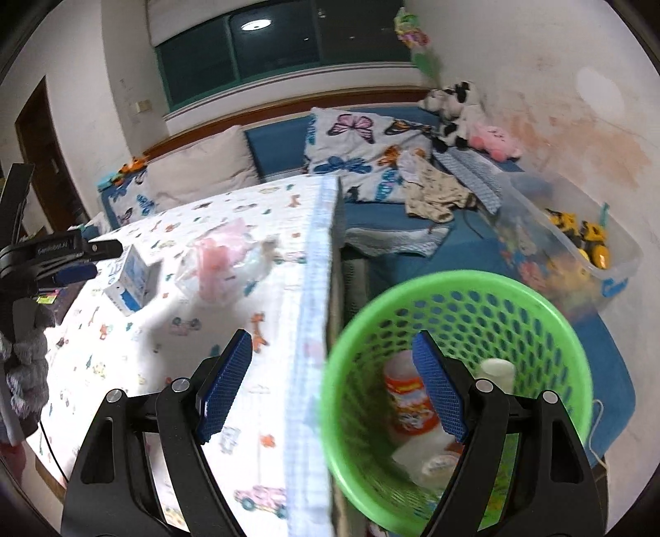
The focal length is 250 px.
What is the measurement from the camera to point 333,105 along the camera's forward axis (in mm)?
1276

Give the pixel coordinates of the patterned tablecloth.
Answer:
[252, 373]

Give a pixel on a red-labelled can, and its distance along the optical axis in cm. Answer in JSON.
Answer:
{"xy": [406, 400], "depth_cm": 25.9}

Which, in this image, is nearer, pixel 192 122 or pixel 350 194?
pixel 350 194

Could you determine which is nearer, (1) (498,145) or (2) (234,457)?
(2) (234,457)

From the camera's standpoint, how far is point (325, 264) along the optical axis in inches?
12.55

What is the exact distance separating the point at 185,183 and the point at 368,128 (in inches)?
35.67

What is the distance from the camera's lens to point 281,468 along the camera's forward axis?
14.9 cm

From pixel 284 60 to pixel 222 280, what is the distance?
6.506 ft

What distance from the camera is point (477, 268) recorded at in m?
0.661

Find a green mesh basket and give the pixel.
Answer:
(532,314)

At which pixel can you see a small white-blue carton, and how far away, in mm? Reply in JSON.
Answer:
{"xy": [132, 281], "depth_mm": 300}

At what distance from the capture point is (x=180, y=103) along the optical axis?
1551mm

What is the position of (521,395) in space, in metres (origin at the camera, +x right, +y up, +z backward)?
(0.245, -0.167, -0.230)

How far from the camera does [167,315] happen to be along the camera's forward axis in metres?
0.290

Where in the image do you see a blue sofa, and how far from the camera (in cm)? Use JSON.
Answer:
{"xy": [454, 256], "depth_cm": 71.1}

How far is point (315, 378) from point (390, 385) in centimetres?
10.7

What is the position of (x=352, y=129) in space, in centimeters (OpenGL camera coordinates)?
(9.2, 60.7, -101.7)

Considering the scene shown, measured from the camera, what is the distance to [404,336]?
0.946ft

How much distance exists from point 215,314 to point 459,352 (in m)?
0.337

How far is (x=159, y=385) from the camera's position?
21.1 cm
